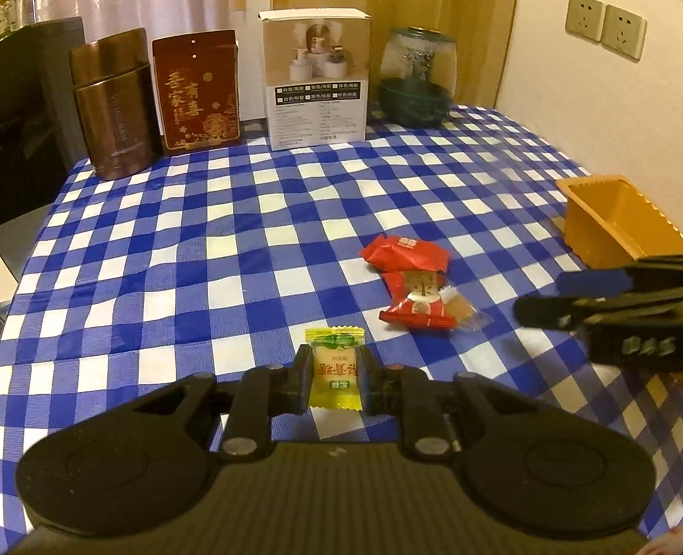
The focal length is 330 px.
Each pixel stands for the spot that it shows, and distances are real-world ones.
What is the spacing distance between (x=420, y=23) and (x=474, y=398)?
62.7cm

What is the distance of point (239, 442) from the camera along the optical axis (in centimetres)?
6.1

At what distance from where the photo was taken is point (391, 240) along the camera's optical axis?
0.270 metres

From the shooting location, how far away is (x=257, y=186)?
34.9 centimetres

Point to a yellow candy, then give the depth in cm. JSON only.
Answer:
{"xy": [335, 373], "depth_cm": 14.7}

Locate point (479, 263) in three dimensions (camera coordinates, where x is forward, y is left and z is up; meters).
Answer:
(0.284, -0.127, 0.013)

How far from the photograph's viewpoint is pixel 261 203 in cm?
32.6

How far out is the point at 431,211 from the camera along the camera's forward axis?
33.4 centimetres

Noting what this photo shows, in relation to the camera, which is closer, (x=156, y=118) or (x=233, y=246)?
(x=233, y=246)

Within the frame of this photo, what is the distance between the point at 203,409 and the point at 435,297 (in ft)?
0.572

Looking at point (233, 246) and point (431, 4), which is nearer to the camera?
point (233, 246)

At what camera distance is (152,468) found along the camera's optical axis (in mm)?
48

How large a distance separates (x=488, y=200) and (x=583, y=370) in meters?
0.227

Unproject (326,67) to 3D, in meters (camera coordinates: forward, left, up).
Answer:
(0.347, 0.017, 0.258)

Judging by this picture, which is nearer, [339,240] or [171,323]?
[171,323]

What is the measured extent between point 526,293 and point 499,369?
88 mm

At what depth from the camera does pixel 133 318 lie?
8.54 inches

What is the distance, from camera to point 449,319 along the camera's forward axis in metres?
0.213
